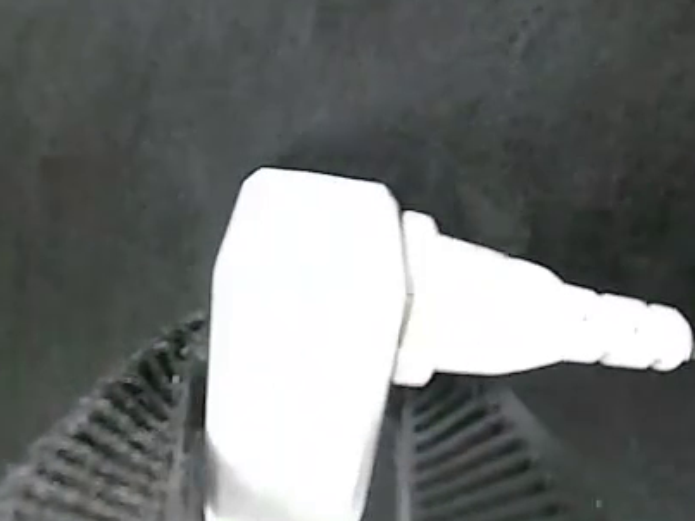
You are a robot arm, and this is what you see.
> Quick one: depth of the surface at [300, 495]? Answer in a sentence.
I'd say 10.2 cm.
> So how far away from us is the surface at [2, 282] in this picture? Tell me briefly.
About 12.0 cm.
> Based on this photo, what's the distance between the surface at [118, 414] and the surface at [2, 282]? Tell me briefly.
Close to 3.4 cm.
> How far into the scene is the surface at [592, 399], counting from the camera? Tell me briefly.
Depth: 12.3 cm.
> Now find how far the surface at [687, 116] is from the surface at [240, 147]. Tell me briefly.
About 5.9 cm, straight-line.
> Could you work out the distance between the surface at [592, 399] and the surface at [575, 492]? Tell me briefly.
Somewhere around 3.5 cm.
